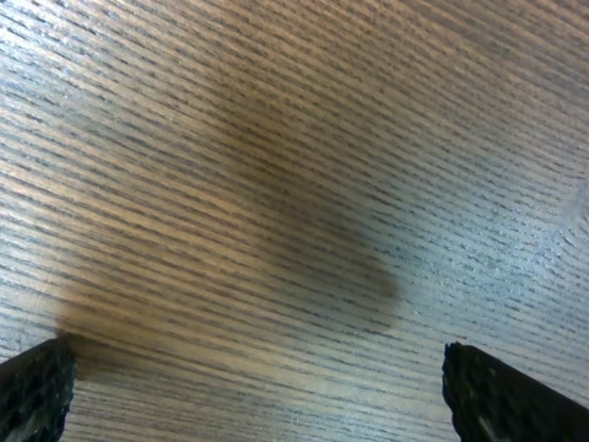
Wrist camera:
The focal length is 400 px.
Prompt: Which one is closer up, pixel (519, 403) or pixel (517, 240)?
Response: pixel (519, 403)

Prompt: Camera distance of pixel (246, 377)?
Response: 4.3 inches

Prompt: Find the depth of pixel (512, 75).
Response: 3.8 inches

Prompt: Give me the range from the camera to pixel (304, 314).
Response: 4.2 inches

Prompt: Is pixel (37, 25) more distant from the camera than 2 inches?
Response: yep

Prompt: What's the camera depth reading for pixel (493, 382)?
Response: 3.3 inches

